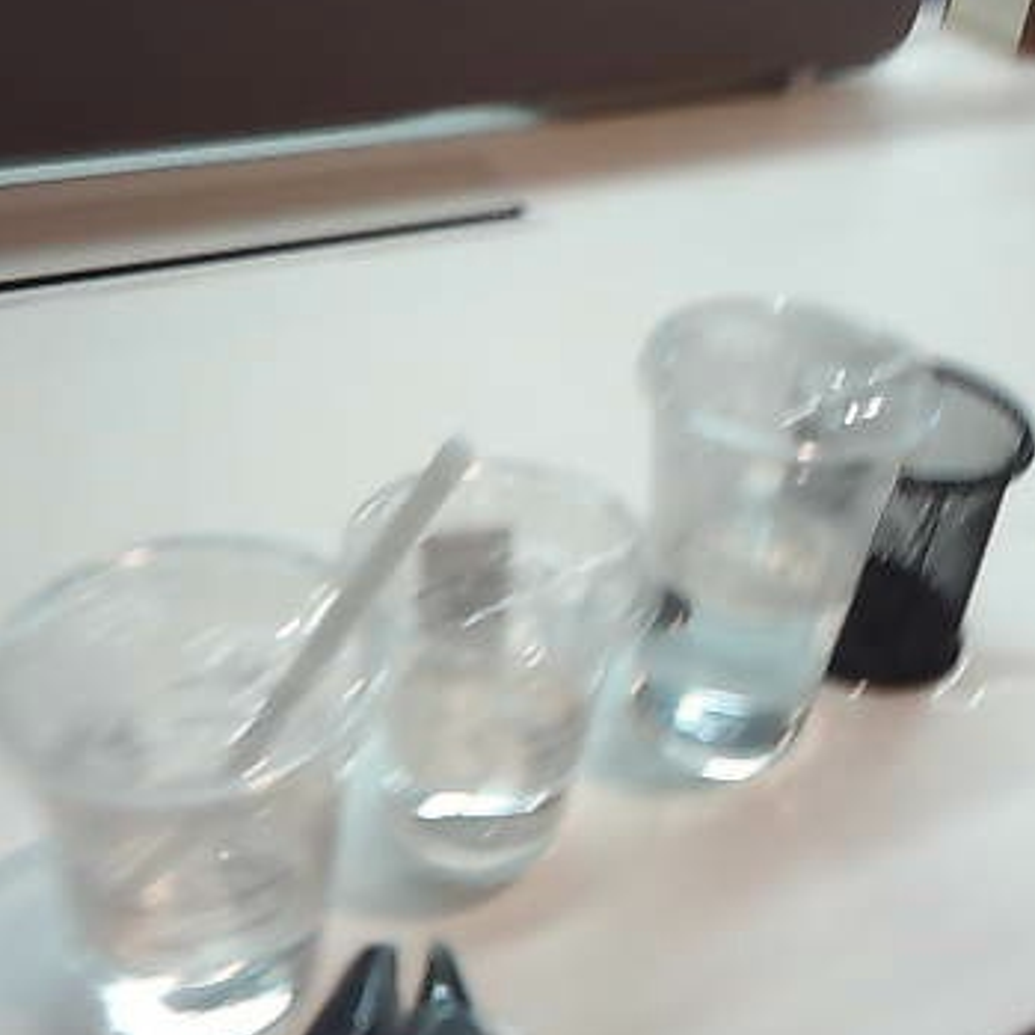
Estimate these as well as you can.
Sweeping sideways from the photo's centre, which direction gets you to the cup before you hit the edge, right or left?
left
Does the cup lie within pixel columns width / 2 to width?
no
